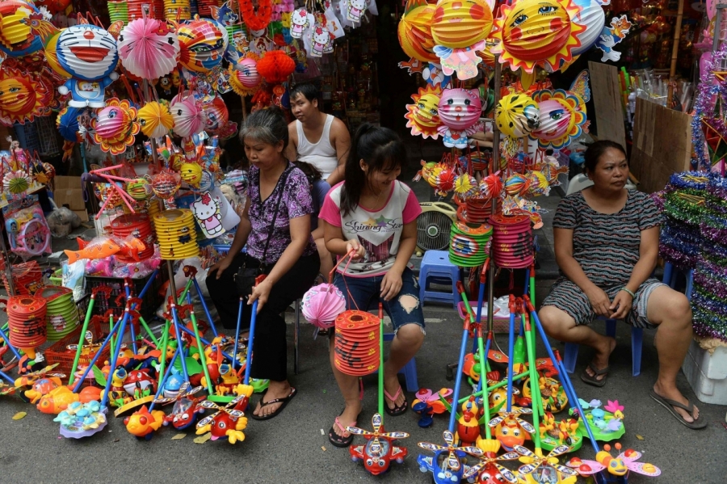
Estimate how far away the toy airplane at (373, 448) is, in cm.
227.9
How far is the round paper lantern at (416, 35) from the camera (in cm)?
227.3
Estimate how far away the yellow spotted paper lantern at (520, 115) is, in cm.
220.9
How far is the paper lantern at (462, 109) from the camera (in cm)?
226.2
